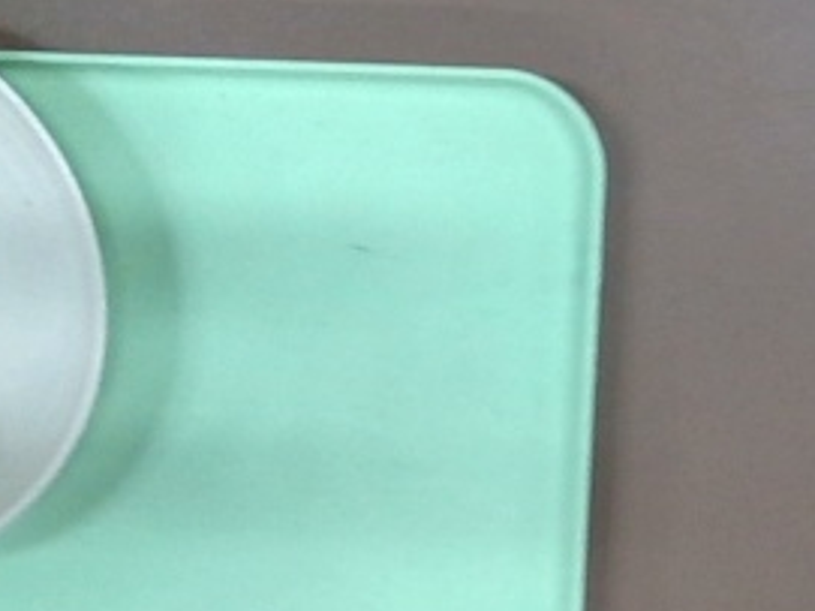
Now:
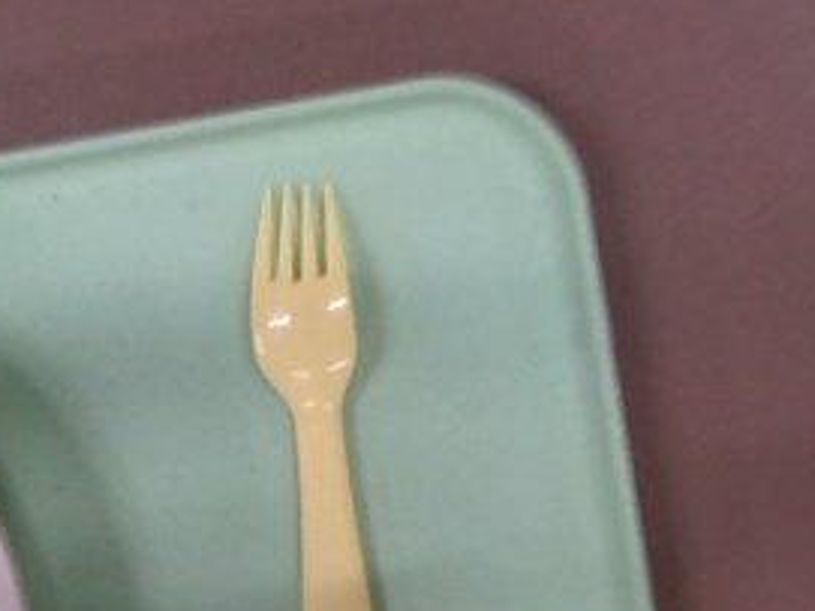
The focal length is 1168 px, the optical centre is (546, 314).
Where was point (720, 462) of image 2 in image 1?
[658, 392]
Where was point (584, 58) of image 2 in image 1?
[624, 78]
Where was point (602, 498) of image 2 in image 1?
[568, 399]
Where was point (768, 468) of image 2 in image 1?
[692, 404]
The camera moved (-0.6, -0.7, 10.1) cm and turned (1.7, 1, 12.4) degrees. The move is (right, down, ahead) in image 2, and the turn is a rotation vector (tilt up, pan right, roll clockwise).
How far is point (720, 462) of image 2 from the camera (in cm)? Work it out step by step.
Match in image 1: (658, 392)
Lens distortion: small
Corrected for the turn = (658, 392) rotated by (-1.7, -1, -12.4) degrees = (656, 403)
Parallax in x = 656 − 720 = -64 px
Pixels from centre = 656 − 546 = 110 px
Depth = (focal length × move right − pixels from centre × move ahead) / parallax = (1168 × (-0.6) − 110 × 10.1) / (-64) = (-700.8 − 1111) / (-64) = -1811.8 / (-64) = 28.3 cm
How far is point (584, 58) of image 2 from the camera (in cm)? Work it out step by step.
Match in image 1: (624, 78)
Lens distortion: small
Corrected for the turn = (624, 78) rotated by (-1.7, -1, -12.4) degrees = (555, 105)
Parallax in y = 105 − 58 = 47 px
Pixels from centre = 105 − 314 = -209 px
Depth = (focal length × move down − pixels from centre × move ahead) / parallax = (1168 × (-0.7) − (-209) × 10.1) / 47 = (-817.6 − (-2110.9)) / 47 = 1293.3 / 47 = 27.5 cm
